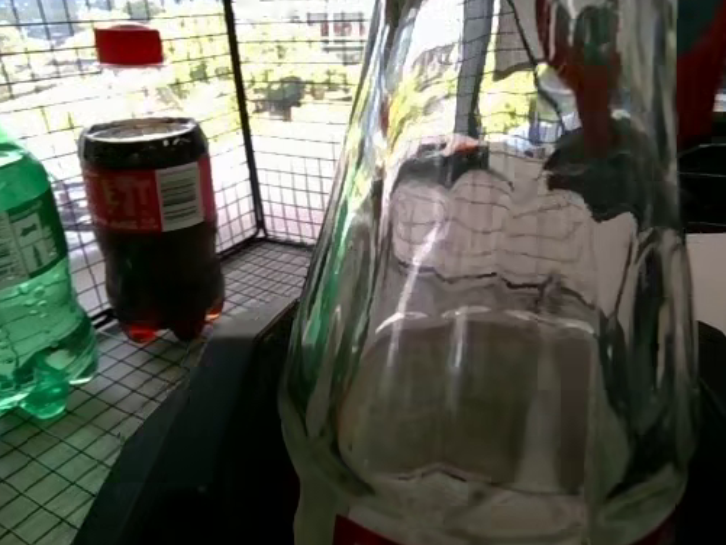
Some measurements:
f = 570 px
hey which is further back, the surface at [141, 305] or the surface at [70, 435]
surface at [141, 305]
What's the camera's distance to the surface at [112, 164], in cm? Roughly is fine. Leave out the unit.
28
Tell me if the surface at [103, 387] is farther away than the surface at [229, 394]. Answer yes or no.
yes
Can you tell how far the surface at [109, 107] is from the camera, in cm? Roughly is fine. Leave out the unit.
28
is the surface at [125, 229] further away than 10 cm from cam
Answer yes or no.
yes
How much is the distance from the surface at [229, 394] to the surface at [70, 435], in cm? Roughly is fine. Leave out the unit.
24
